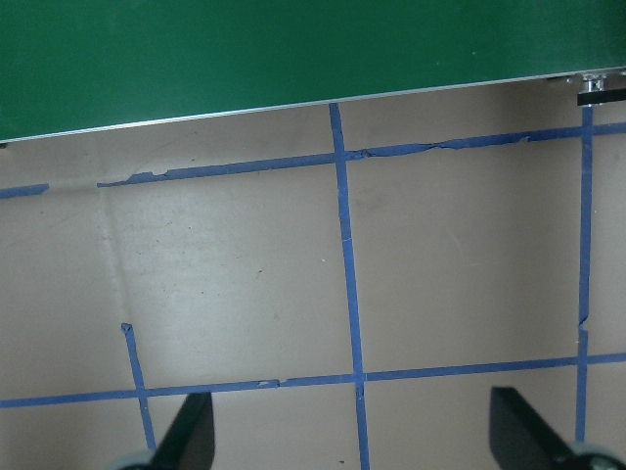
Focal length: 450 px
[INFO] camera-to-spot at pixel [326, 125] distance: 44.3 centimeters
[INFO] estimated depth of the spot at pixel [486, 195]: 45.1 centimeters
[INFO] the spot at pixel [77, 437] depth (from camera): 52.9 centimeters
